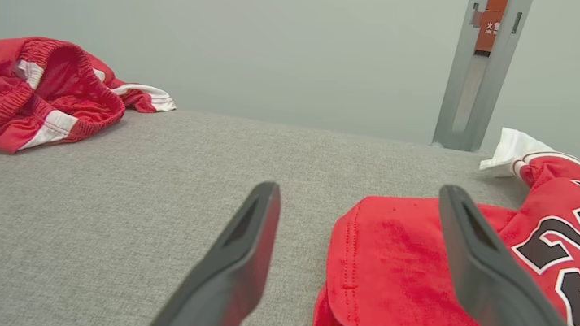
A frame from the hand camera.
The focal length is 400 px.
Query: Measure how far the spot at (x=276, y=10) and the spot at (x=477, y=243) are from each other.
a) 1165 millimetres
b) 2012 millimetres
c) 674 millimetres
Result: c) 674 millimetres
Query: Distance from the spot at (x=355, y=288) to the spot at (x=149, y=158)?
a) 232 millimetres
b) 392 millimetres
Result: a) 232 millimetres
Query: quick q: the spot at (x=276, y=10) under 2000 millimetres from the cam?
a) No
b) Yes
Result: b) Yes
Query: how far the spot at (x=342, y=221) from the spot at (x=441, y=153)
a) 217 millimetres
b) 449 millimetres
Result: a) 217 millimetres
